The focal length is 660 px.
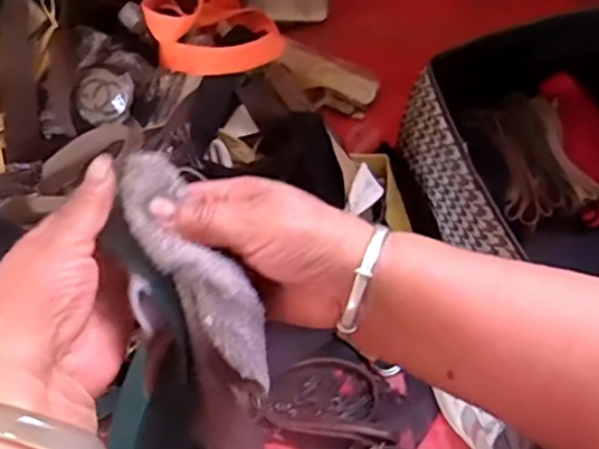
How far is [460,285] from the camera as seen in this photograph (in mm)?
323

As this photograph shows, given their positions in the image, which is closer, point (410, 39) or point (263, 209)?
point (263, 209)

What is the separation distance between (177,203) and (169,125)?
1.430ft

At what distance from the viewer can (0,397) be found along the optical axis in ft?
0.886

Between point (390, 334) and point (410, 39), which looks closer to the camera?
point (390, 334)

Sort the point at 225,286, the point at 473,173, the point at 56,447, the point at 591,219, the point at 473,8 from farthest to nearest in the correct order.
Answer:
the point at 473,8 > the point at 591,219 > the point at 473,173 > the point at 225,286 > the point at 56,447

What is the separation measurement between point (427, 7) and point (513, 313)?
0.916 m

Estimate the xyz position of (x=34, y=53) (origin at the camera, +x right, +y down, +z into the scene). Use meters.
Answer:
(-0.308, -0.199, 0.758)

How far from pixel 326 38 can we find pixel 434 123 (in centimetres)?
33.9

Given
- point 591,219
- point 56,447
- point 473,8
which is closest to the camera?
point 56,447

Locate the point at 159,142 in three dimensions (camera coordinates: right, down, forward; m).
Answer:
(-0.159, -0.093, 0.746)

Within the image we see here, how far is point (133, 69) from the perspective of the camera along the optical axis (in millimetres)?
778

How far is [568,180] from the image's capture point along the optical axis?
0.909 m

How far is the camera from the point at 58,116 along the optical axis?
2.407 ft

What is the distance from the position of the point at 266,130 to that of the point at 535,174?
1.258 ft

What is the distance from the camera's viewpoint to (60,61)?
710 millimetres

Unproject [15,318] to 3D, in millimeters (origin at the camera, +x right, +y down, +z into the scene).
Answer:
(-125, 41, 286)

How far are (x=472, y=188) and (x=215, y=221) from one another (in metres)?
0.468

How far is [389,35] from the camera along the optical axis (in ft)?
3.762

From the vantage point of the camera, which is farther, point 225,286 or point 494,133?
point 494,133

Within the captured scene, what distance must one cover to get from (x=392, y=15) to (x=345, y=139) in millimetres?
299

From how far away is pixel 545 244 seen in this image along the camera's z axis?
993mm

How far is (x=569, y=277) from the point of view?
33.7 centimetres
